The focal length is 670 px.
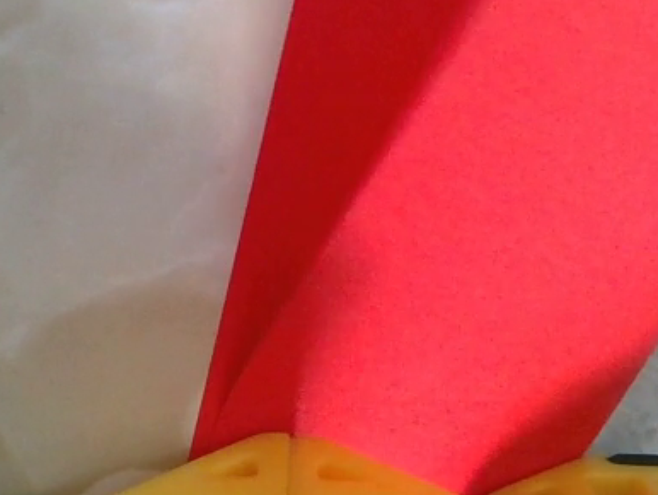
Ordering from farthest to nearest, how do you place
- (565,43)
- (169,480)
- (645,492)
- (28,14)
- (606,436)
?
(606,436) → (645,492) → (565,43) → (169,480) → (28,14)

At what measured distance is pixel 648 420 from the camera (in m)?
0.176

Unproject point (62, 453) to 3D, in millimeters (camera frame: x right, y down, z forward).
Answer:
(-29, 23, 73)

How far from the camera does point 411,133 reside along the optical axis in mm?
89

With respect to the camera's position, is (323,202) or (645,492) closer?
(323,202)

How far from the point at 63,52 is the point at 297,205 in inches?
1.30

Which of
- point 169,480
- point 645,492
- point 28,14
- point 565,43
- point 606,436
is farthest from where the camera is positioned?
point 606,436

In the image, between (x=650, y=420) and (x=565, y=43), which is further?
(x=650, y=420)

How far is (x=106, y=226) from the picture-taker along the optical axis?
67mm

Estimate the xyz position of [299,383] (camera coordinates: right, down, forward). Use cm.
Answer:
(-0.4, 1.8, 9.2)

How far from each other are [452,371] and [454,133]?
0.134ft

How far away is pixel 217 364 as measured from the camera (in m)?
0.082

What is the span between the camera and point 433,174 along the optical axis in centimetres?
9.5

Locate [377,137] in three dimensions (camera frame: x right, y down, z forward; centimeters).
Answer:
(0.6, -1.4, 8.6)

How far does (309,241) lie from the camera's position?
8.5cm

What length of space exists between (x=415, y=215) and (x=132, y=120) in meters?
0.044

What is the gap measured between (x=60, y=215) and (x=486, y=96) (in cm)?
6.1

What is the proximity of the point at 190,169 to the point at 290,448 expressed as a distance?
0.038 m

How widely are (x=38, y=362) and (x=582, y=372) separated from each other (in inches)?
4.35

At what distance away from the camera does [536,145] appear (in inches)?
4.17

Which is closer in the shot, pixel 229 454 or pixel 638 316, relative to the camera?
pixel 229 454

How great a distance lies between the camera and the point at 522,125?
103 mm

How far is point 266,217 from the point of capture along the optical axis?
7.9 cm
